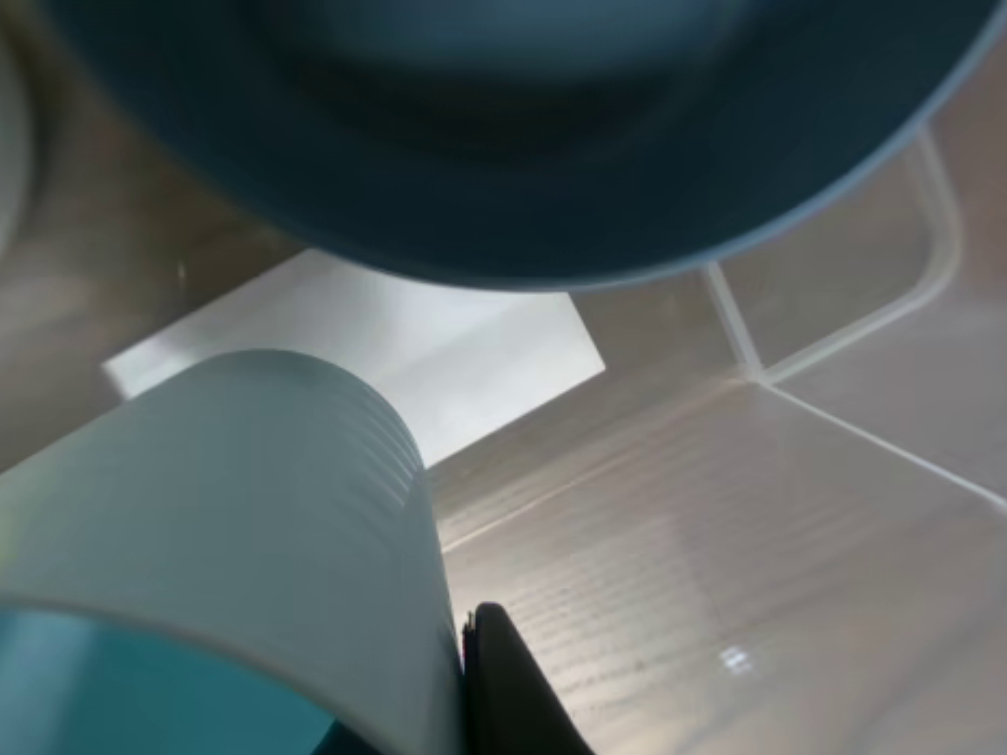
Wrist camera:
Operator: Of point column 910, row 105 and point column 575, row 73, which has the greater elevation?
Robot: Point column 910, row 105.
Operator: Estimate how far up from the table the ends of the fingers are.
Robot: 11 cm.
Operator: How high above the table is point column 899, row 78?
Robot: 9 cm.
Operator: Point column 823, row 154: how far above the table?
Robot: 9 cm.
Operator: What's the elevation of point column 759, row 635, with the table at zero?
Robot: 0 cm.
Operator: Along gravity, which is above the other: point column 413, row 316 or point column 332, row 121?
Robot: Point column 332, row 121.
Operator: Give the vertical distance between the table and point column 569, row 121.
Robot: 4 cm.
